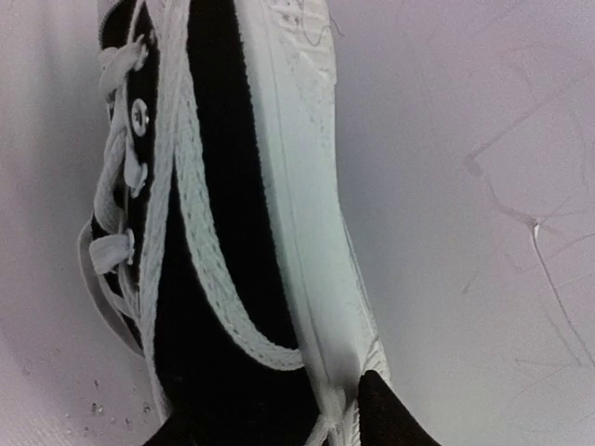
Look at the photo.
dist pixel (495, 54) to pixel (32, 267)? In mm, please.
223 millimetres.
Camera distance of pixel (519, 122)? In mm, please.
114 millimetres.
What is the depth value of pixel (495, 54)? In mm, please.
110 millimetres.
